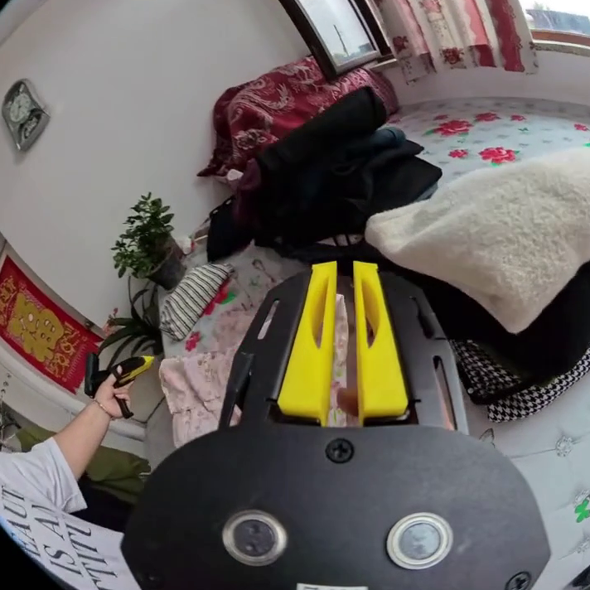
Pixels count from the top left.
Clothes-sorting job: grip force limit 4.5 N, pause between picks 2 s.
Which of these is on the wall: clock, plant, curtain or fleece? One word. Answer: Clock
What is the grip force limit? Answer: The grip force limit is 4.5 N.
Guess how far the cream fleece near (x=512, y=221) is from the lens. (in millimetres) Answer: 126
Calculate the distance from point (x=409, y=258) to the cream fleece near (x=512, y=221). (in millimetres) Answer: 123
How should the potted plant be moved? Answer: Grip it by the pot rather than the leaves, and keep it upright so the soil doesn't spill.
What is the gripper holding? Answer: The gripper doesn't appear to be holding anything.
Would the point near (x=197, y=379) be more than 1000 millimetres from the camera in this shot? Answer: no
